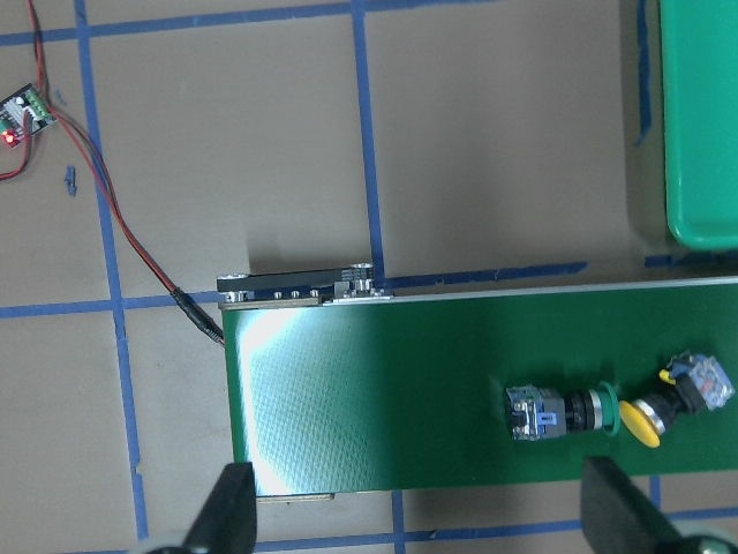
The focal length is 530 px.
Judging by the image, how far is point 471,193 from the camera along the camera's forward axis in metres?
0.474

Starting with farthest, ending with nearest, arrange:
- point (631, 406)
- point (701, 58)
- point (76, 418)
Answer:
point (76, 418)
point (701, 58)
point (631, 406)

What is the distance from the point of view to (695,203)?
47.2 centimetres

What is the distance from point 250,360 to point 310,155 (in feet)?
0.611

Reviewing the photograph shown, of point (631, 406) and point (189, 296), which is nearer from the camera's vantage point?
point (631, 406)

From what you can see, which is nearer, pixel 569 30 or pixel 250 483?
pixel 250 483

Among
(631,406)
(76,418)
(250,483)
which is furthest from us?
(76,418)

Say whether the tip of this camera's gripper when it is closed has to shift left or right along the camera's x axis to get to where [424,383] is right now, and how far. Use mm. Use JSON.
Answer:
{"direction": "right", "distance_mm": 28}

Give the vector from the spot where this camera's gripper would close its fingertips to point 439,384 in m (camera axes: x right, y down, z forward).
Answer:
(0.040, 0.024, 0.253)

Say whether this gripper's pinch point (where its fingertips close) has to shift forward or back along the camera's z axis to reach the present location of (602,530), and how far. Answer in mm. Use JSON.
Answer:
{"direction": "back", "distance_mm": 30}

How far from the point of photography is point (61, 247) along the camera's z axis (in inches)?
18.90

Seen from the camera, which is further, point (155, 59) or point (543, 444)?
point (155, 59)

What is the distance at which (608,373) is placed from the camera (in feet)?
1.350

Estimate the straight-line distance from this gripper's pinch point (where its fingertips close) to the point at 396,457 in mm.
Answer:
271

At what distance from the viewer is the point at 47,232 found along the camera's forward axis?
47.9 cm

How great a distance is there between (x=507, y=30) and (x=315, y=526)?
18.89 inches

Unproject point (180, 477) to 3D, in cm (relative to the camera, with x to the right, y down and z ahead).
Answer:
(-17.9, 18.5, 49.8)

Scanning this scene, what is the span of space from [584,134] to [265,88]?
0.282 metres

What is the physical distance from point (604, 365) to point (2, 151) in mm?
541

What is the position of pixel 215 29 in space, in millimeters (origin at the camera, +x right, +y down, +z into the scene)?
(-136, -216, 462)

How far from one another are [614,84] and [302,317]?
0.335 metres

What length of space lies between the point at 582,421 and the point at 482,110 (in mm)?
271

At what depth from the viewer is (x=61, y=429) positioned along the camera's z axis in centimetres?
49.4

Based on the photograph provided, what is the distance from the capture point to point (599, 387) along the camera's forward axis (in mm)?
413

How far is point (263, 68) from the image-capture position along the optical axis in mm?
465

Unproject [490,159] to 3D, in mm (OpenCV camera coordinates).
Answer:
(104, -105, 471)

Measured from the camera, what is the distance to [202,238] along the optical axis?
0.479 meters
